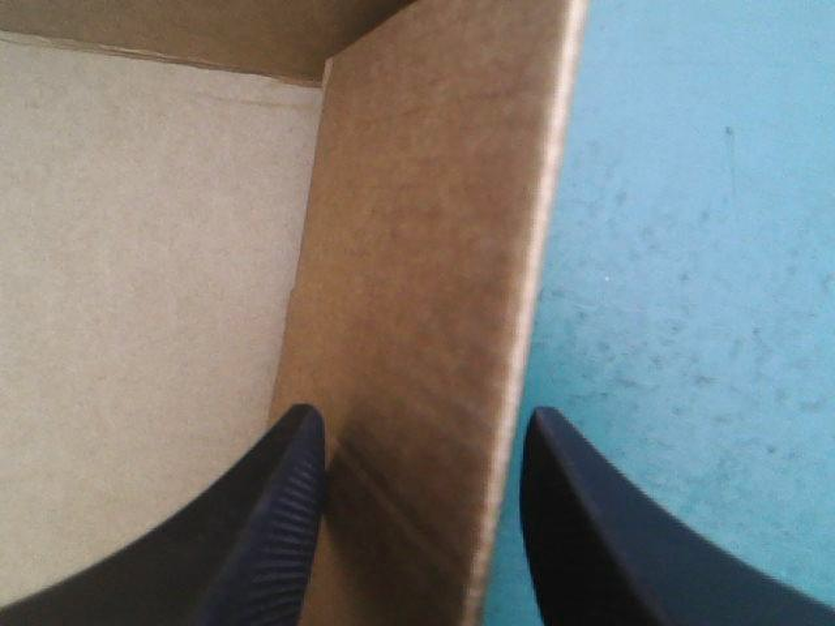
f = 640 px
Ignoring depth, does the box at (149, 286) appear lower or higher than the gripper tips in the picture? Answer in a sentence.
In the picture, the box at (149, 286) appears higher than the gripper tips.

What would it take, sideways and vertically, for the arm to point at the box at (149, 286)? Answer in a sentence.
Move 8.2 centimetres to the left and 0.3 centimetres up to align with the box.

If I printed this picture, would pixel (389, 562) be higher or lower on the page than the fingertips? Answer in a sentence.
In the picture, pixel (389, 562) appears lower than the fingertips.

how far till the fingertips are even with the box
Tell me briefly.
Roughly 8.0 centimetres ahead of the tips.

